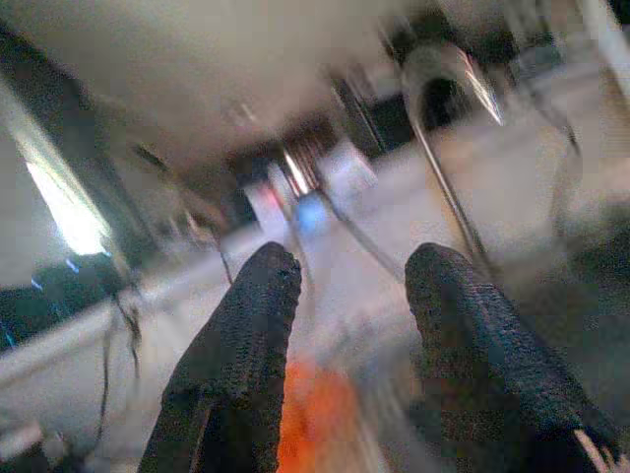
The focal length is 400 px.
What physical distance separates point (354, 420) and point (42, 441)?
44.6 cm

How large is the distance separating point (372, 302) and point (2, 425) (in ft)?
1.940

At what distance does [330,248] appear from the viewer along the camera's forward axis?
61.3 cm

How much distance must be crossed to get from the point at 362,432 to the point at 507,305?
352 millimetres

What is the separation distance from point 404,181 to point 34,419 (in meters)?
0.673

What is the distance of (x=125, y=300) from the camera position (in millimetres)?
592

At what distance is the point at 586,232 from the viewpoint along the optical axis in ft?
1.949

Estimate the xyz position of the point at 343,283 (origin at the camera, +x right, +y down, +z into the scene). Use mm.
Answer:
(39, 71, 620)

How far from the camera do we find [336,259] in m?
0.617

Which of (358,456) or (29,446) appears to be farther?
(29,446)

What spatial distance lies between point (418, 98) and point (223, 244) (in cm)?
35.8

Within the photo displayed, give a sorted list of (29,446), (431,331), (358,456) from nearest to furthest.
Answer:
1. (431,331)
2. (358,456)
3. (29,446)

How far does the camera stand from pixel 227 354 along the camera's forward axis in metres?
0.065

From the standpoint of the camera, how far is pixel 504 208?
26.14 inches

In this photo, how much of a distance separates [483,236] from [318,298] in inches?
11.68

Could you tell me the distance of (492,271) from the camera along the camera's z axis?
0.610 metres

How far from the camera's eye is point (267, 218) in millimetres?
669

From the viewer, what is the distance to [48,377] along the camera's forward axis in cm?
60.7

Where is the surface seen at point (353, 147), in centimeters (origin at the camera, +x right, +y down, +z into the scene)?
(5.5, -13.8, 60.7)

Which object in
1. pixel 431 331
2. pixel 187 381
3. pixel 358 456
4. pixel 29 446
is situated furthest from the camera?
pixel 29 446

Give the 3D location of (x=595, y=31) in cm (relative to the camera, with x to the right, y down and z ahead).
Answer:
(40.7, -30.4, 58.1)

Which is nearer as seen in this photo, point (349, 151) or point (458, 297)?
point (458, 297)

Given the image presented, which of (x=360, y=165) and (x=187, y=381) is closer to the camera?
(x=187, y=381)
